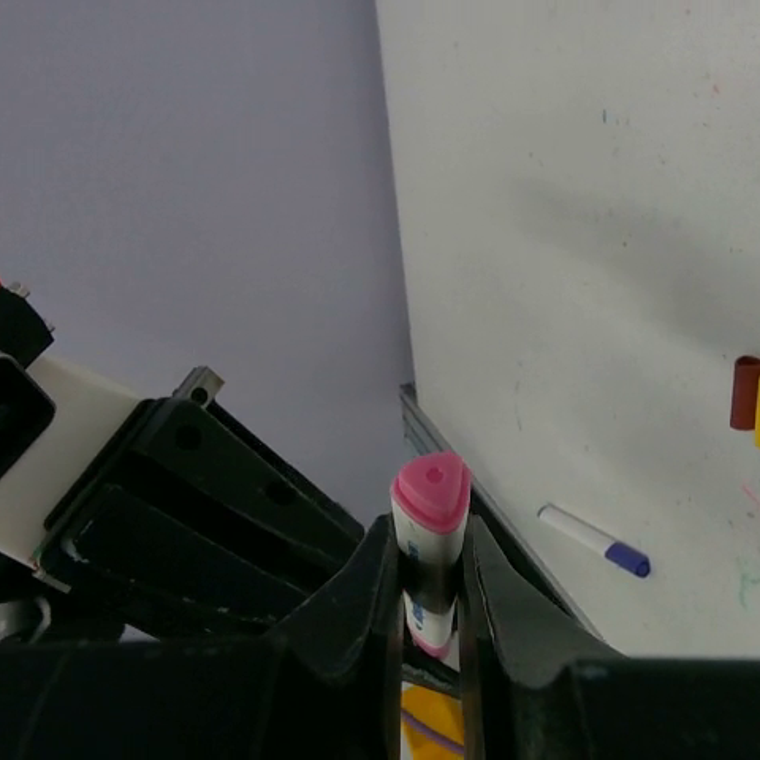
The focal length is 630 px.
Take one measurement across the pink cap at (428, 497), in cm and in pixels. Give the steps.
Real size ≈ 1.5 cm
Endpoints: (416, 522), (451, 453)
Apparent size = sqrt((451 - 416)^2 + (522 - 453)^2) = 77 px
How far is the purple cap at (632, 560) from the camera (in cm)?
39.7
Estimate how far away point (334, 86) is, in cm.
62.4
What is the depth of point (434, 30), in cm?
47.0
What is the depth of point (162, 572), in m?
0.18
